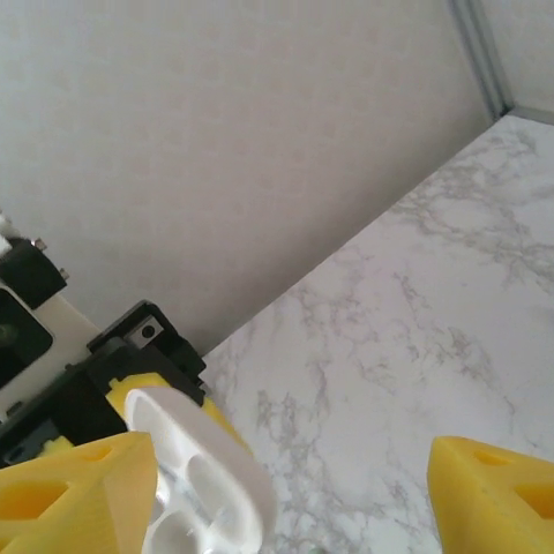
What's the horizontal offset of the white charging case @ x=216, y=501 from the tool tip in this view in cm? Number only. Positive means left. +2.0
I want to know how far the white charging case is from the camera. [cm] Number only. 11.8
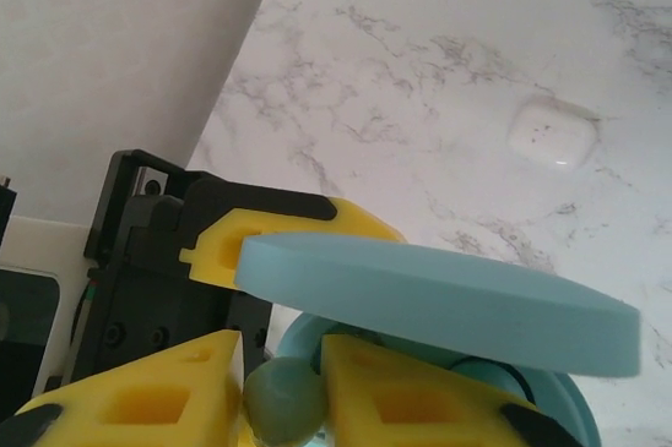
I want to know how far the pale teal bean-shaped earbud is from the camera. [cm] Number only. 8.4
